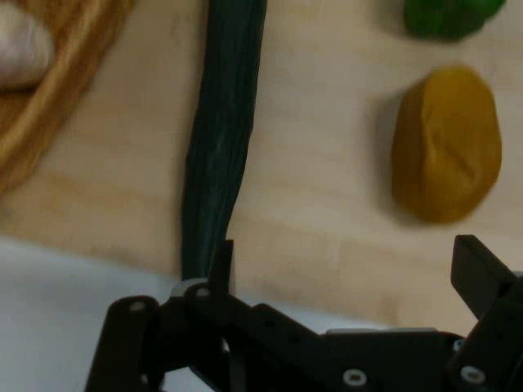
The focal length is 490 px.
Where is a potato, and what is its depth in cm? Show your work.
Location: (446, 147)
Opposite edges: (447, 66), (447, 224)
Size in pixels = 224 − 66 = 158 px
Actual size ≈ 9.3 cm
Distance = focal length × actual size / size in pixels = 490 × 9.3 / 158 = 28.8 cm
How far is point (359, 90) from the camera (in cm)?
33.1
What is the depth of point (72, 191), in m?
0.302
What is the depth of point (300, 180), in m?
0.312
